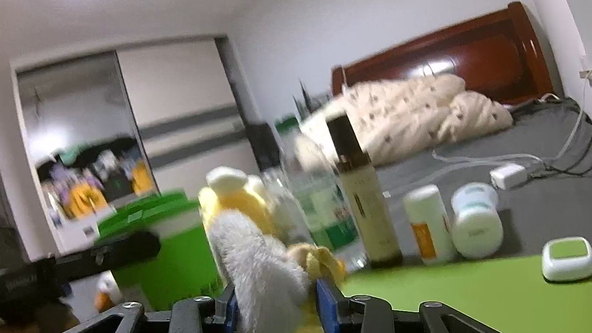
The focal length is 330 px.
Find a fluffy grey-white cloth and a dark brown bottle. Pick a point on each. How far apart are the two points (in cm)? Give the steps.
Fluffy grey-white cloth: at (263, 273), depth ≈ 11.3 cm
Dark brown bottle: at (364, 204), depth ≈ 37.2 cm
Offset in the image plane ≈ 10.6 cm
Depth offset = 37.2 - 11.3 = 25.9 cm
Total distance = √(offset in the image plane² + depth offset²) = √(10.6² + 25.9²) = 28.0 cm
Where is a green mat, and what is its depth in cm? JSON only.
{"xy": [506, 299], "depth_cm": 21.4}
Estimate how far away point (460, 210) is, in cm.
33.0
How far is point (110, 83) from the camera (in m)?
2.411
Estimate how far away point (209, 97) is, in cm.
271.6
